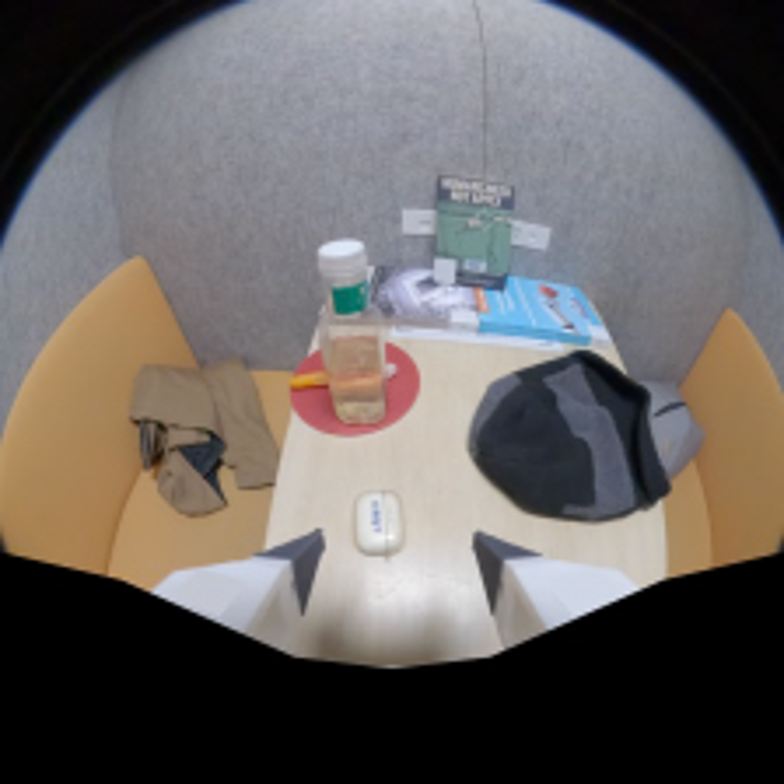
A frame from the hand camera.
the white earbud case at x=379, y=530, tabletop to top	0.025 m
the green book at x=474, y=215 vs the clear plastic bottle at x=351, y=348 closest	The clear plastic bottle
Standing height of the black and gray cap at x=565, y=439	0.048 m
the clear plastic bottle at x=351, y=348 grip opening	0.054 m
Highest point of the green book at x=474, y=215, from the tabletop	0.209 m
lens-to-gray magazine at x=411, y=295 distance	0.512 m
